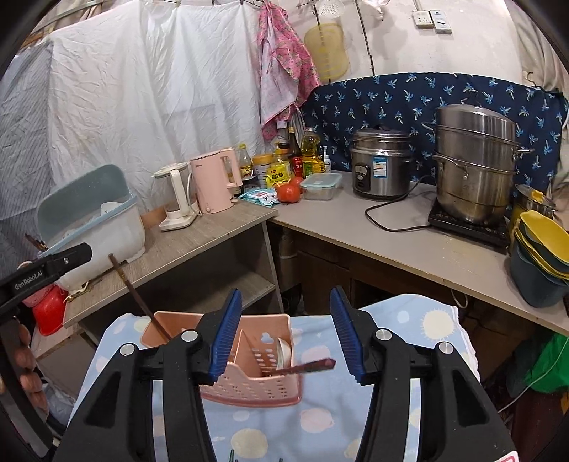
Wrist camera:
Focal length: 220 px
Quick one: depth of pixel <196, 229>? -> 716 mm
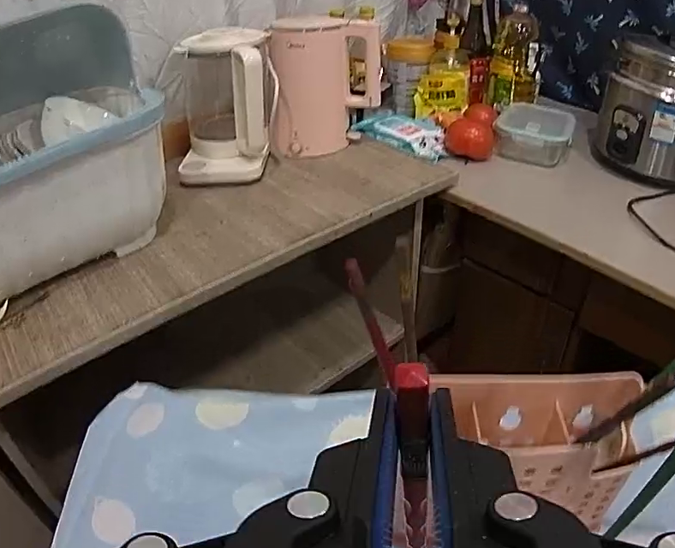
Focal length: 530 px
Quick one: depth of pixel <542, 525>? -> 69 mm
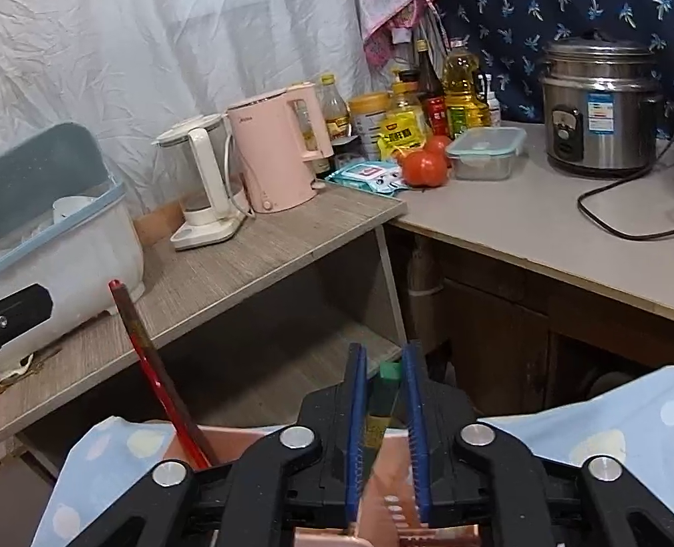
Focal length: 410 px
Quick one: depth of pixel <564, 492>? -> 58 mm
